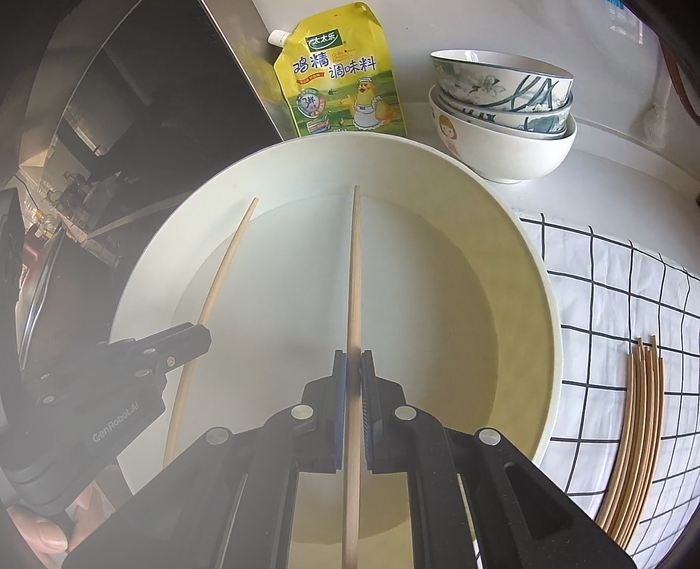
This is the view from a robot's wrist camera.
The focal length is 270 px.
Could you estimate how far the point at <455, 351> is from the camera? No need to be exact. Roughly 143 millimeters
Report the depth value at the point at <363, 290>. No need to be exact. Roughly 173 millimeters
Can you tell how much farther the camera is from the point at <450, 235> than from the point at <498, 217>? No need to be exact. Roughly 55 millimeters
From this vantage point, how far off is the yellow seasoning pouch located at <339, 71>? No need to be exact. Roughly 210 millimeters
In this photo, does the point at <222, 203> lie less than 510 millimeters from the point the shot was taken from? Yes
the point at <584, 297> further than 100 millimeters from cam Yes
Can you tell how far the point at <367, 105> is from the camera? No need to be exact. Roughly 233 millimeters
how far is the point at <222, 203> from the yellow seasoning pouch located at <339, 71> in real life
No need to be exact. Roughly 188 millimeters
